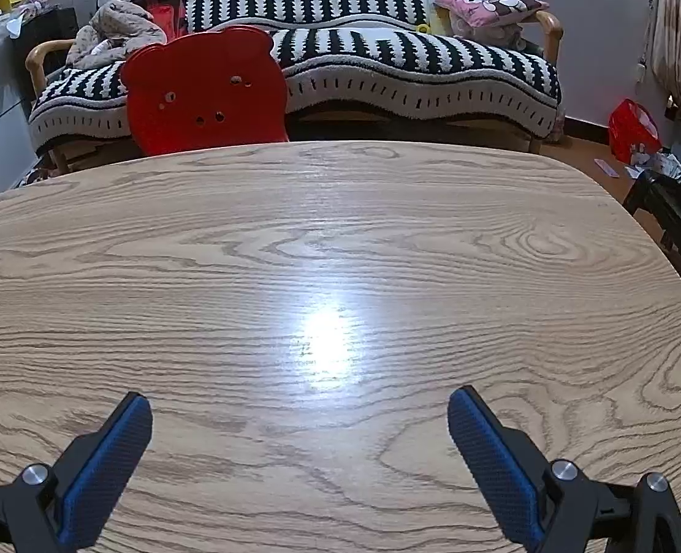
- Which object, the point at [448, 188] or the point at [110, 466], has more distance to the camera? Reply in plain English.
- In terms of distance to the camera, between the point at [448, 188] and the point at [110, 466] the larger belongs to the point at [448, 188].
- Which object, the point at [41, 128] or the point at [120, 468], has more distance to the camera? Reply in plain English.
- In terms of distance to the camera, between the point at [41, 128] and the point at [120, 468] the larger belongs to the point at [41, 128].
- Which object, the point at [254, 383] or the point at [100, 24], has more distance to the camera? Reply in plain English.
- In terms of distance to the camera, between the point at [254, 383] and the point at [100, 24] the larger belongs to the point at [100, 24].
